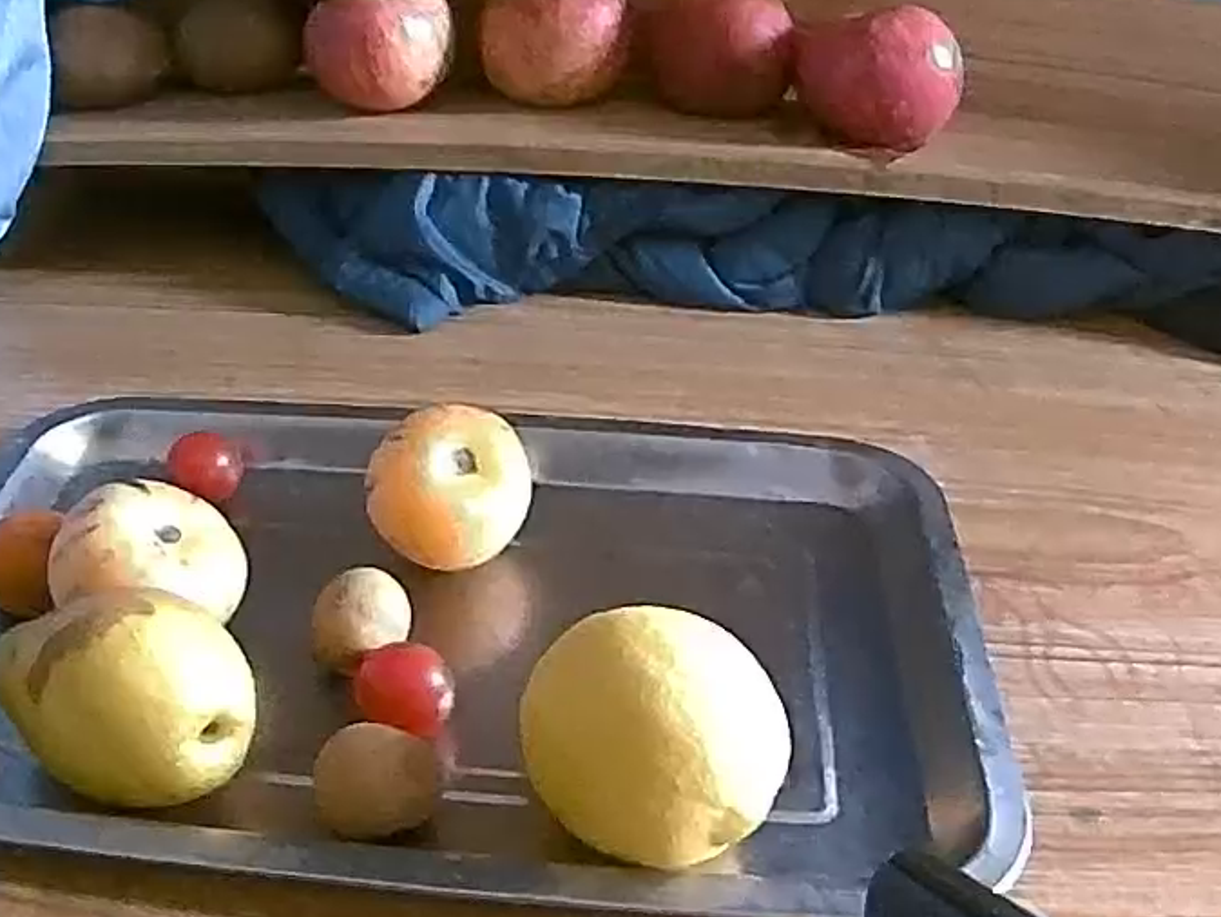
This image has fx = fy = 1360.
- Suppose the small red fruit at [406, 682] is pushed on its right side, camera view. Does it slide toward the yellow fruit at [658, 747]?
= no
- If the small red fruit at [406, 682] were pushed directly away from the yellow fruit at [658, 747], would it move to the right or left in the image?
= left
